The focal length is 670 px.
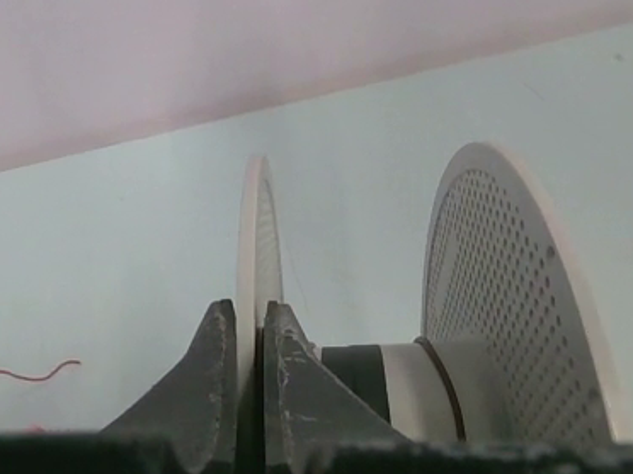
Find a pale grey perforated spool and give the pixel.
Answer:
(513, 289)

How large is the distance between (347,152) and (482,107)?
0.440ft

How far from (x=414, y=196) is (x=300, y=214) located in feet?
0.33

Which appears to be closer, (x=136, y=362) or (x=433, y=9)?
(x=136, y=362)

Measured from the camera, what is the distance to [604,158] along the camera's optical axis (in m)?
0.58

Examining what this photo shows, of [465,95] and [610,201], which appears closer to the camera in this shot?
[610,201]

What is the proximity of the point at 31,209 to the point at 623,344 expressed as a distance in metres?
0.52

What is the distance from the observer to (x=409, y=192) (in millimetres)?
583

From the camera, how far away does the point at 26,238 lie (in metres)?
0.60

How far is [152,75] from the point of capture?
0.63 metres

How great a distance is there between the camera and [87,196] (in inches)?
24.83

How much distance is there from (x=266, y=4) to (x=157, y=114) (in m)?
0.16

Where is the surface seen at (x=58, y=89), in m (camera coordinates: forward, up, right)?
(0.620, 0.143, -0.248)

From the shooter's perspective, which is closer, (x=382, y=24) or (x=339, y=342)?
(x=339, y=342)

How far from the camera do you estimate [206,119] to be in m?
0.68

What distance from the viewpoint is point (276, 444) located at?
0.07m

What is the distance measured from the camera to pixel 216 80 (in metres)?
0.65

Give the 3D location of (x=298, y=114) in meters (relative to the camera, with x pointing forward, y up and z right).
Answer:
(0.668, 0.124, -0.019)
